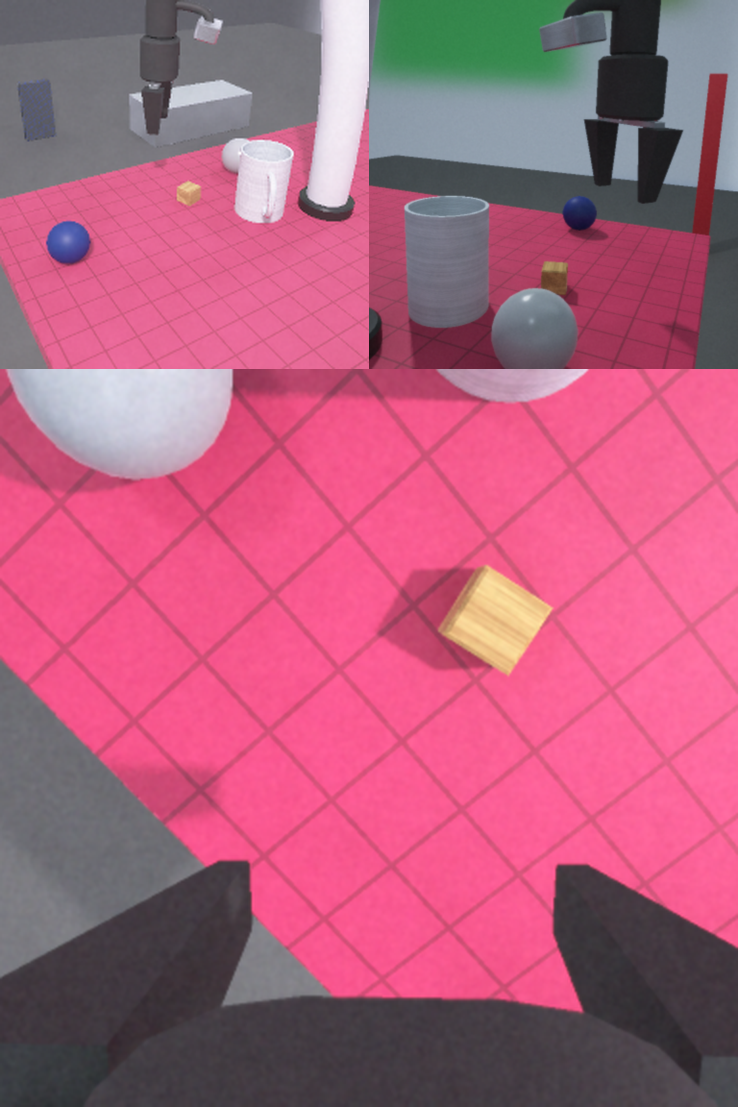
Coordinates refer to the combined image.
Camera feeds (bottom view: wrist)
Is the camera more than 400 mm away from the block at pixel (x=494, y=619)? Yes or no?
no
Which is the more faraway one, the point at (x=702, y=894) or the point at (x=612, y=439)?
the point at (x=702, y=894)
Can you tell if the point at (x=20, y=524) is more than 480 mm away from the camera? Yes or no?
no
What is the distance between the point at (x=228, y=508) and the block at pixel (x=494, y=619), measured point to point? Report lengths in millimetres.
110 mm
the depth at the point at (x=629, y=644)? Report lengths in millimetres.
252 mm
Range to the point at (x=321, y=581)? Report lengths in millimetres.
250 mm
